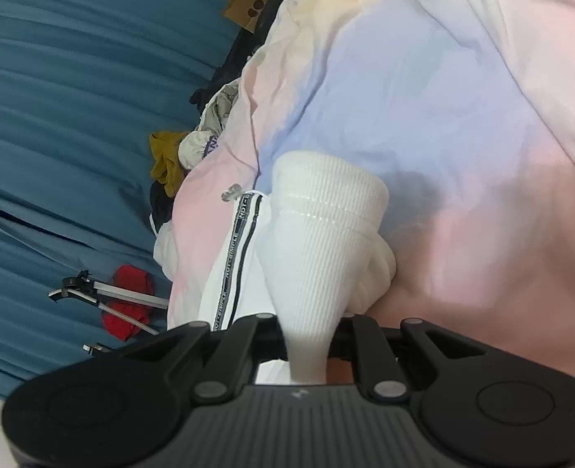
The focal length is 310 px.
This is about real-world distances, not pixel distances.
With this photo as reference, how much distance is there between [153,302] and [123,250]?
35.2 cm

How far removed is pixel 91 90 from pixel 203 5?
29.77 inches

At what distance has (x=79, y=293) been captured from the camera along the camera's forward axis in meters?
1.22

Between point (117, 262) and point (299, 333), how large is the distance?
1.68 meters

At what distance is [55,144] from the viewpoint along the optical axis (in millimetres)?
1221

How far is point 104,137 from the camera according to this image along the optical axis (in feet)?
4.34

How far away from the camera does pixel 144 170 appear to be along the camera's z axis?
1438mm

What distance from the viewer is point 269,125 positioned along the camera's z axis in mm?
353

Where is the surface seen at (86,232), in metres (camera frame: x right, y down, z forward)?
(-1.072, -0.006, 1.388)

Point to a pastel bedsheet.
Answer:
(462,116)

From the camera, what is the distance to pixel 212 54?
1.41 metres

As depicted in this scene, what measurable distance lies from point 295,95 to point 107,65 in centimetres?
151.2

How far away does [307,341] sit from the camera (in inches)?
3.63

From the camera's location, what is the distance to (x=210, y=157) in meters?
0.51

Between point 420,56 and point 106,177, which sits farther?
point 106,177

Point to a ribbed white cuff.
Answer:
(321, 236)

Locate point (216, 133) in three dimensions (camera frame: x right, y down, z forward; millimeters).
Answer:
(-256, -355, 1036)

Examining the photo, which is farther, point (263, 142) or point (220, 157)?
point (220, 157)

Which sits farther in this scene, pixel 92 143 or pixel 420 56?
pixel 92 143
